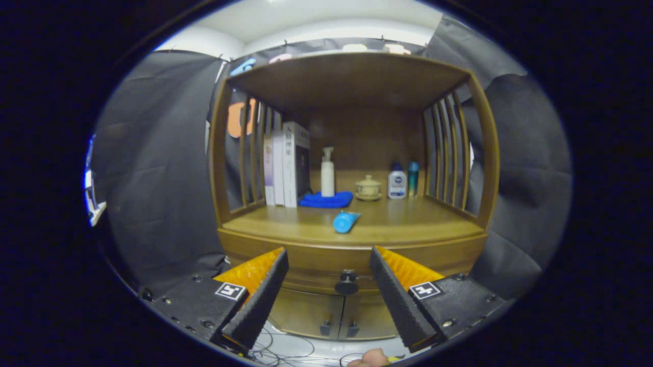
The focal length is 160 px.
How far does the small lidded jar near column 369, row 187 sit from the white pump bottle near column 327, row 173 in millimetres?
141 mm
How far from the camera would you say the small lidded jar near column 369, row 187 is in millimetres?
485 mm
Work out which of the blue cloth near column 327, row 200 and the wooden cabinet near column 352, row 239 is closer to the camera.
The wooden cabinet
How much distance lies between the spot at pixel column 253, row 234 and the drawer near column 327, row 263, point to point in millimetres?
143 mm
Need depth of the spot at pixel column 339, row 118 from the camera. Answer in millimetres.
535 mm
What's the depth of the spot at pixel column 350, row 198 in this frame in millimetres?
495 mm
